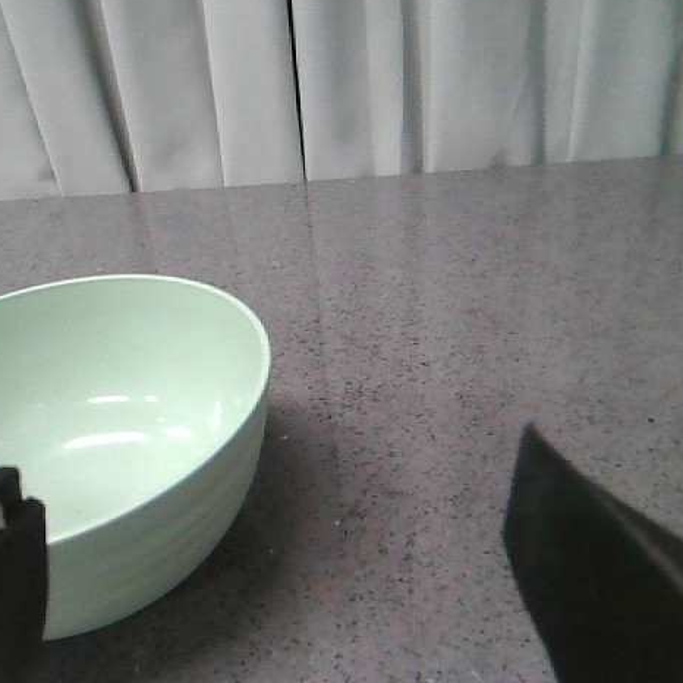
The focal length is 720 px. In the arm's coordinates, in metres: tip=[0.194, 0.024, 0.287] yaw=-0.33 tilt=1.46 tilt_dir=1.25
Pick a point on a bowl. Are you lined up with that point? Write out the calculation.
Bowl: pixel (40, 419)
Going straight down, the gripper lands: below the picture
Offset right in the picture: about -0.143 m
Offset up in the picture: about 0.236 m
Picture right, in the arm's axes = (cos(yaw), sin(yaw)) = (cos(-0.33), sin(-0.33)) = (0.946, -0.324)
Picture up, in the arm's axes = (-sin(yaw), cos(yaw)) = (0.324, 0.946)
Move = offset right * picture right + offset up * picture up = -0.143 * (0.946, -0.324) + 0.236 * (0.324, 0.946) = (-0.059, 0.270) m
New position = tip + move = (0.194, 0.024) + (-0.059, 0.270) = (0.135, 0.294) m
Length of the move = sqrt((-0.059)^2 + 0.270^2) = 0.276 m
Lined up (within 0.02 m)? 0.276 >= 0.02, so no
